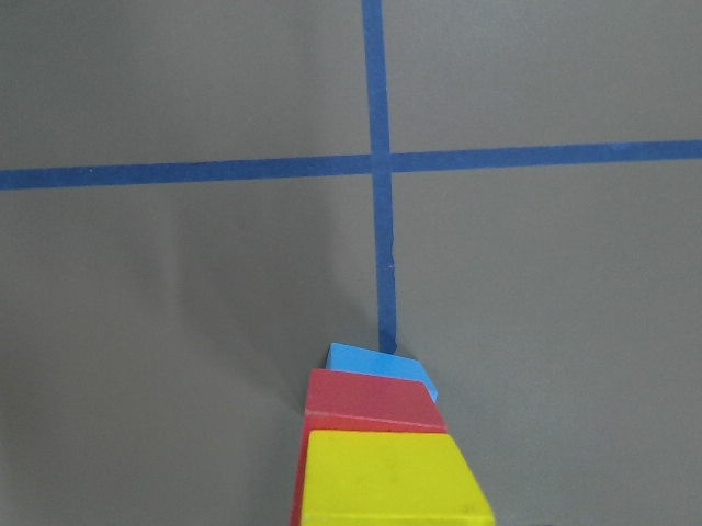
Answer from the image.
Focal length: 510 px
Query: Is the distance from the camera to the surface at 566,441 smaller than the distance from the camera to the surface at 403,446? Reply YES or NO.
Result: NO
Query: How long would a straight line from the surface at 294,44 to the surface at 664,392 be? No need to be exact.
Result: 27 cm
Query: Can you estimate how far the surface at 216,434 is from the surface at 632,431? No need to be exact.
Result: 23 cm
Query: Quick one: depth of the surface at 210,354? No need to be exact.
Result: 27 cm
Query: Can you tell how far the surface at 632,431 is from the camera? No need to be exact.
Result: 28 cm
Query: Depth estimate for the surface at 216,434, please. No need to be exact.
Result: 27 cm
